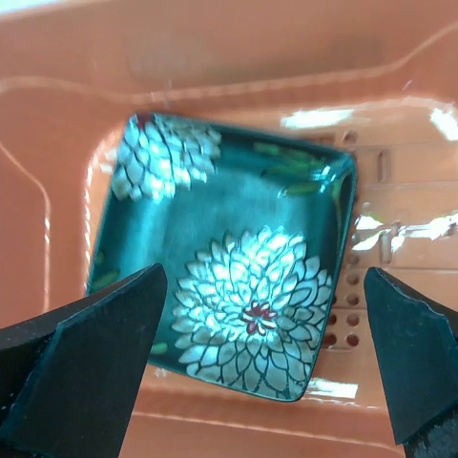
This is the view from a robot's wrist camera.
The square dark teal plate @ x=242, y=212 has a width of nineteen centimetres.
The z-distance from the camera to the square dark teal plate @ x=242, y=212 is thirty centimetres.
